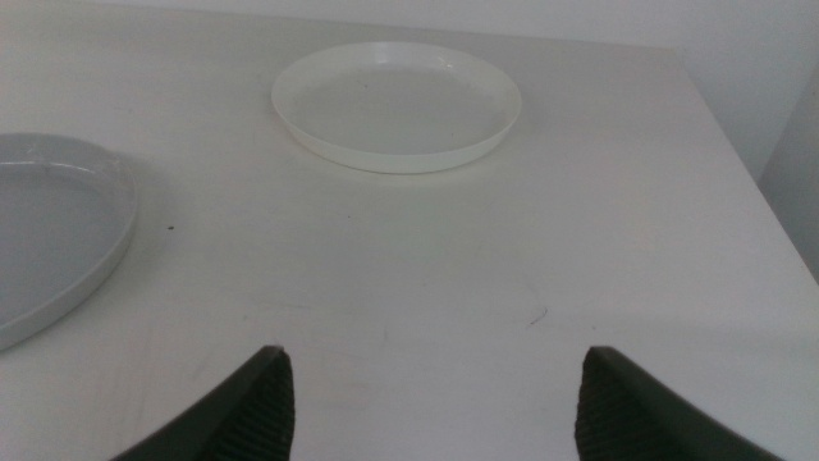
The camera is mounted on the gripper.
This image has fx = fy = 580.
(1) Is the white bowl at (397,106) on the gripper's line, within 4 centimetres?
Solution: Yes
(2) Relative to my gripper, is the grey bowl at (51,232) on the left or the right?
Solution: left
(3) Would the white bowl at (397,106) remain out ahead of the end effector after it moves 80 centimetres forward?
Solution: No
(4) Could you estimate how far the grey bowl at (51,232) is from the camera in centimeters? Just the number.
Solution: 33.0
